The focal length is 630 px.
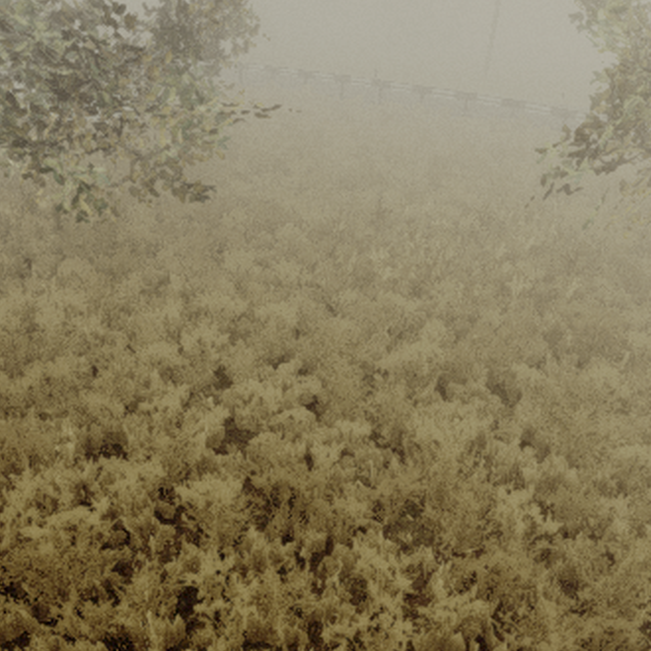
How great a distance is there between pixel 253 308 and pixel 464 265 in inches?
169

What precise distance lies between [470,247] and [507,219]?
142cm

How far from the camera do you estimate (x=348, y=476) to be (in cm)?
594

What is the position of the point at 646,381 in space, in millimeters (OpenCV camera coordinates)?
(3746, 699, 7440)

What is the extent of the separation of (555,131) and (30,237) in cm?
1907

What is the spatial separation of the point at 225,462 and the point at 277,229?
6.94 metres

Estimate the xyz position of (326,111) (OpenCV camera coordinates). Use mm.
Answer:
(9, -7615, 24562)

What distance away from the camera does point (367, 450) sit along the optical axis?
630 cm

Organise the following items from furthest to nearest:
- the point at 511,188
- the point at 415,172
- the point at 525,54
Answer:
1. the point at 525,54
2. the point at 415,172
3. the point at 511,188

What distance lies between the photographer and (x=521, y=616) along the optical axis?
14.0 ft

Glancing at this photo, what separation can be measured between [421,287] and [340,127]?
12.9 meters

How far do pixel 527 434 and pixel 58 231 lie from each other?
28.4ft

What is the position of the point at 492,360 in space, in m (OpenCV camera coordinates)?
(2.09, 0.48, 7.99)

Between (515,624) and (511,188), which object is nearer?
(515,624)

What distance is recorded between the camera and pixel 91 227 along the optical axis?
10.7 metres

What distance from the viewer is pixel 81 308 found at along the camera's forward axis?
27.2 ft

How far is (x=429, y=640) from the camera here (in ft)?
14.0

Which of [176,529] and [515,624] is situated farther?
[176,529]

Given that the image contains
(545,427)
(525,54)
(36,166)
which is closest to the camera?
(545,427)

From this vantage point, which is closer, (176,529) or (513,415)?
(176,529)

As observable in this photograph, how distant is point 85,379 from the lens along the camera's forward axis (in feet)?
23.6
